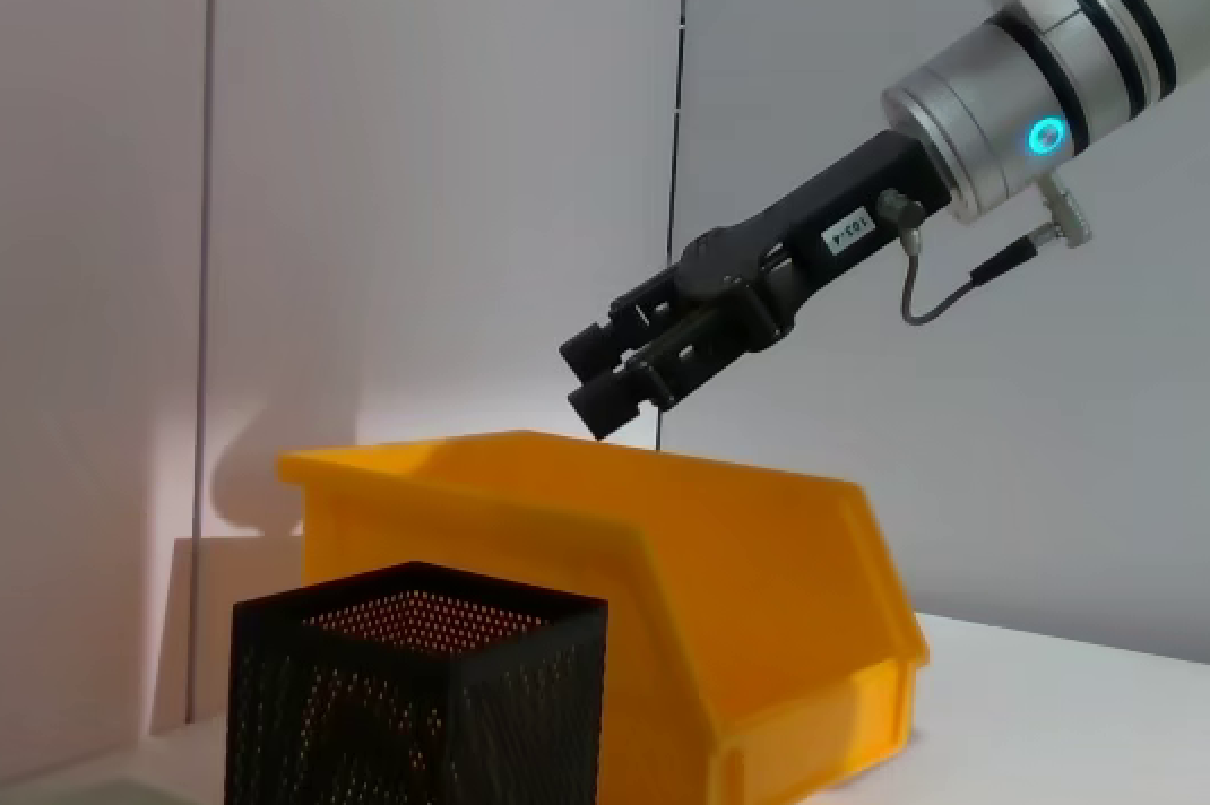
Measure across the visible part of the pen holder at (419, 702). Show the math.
True span ≈ 9.6 cm
Opposite edges: (230, 731), (598, 750)
Span in pixels = √((598 − 230)² + (750 − 731)²) = 368 px
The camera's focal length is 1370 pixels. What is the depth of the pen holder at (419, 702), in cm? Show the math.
Distance = focal length × true span ÷ span in pixels = 1370 × 9.6 ÷ 368 = 35.7 cm
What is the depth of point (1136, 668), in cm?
73.7
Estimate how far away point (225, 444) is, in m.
0.584
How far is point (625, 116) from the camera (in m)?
0.856
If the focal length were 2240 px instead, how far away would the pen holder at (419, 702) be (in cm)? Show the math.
Distance = focal length × true span ÷ span in pixels = 2240 × 9.6 ÷ 368 = 58.4 cm
